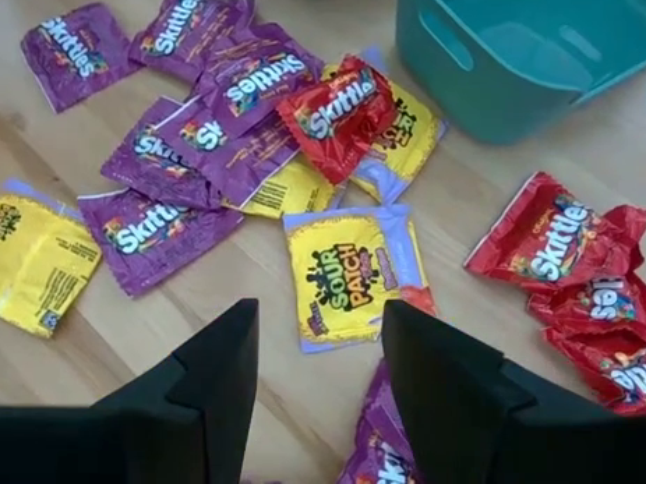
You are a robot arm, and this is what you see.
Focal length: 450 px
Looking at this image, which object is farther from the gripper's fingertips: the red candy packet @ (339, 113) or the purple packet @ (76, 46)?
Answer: purple packet
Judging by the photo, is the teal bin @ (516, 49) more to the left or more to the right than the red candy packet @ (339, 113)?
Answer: right
